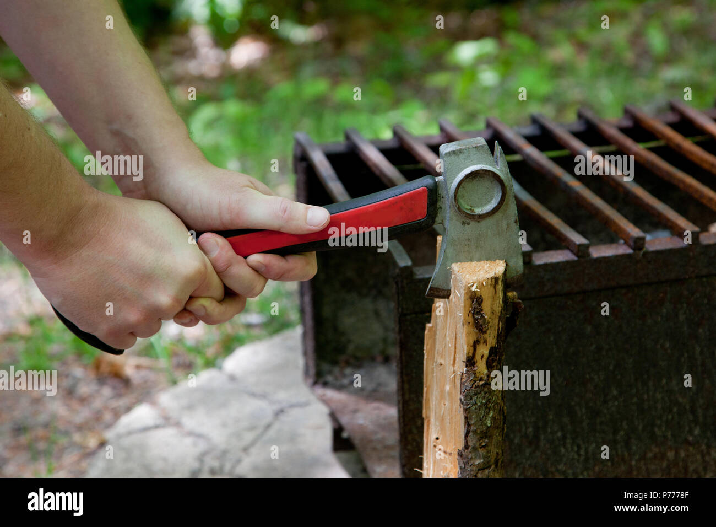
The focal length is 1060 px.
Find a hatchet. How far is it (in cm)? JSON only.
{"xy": [411, 209], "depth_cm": 82.1}
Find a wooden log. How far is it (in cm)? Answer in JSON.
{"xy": [465, 375], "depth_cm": 82.3}
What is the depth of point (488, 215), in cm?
81.4
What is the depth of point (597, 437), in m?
1.011
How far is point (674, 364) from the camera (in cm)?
100.0
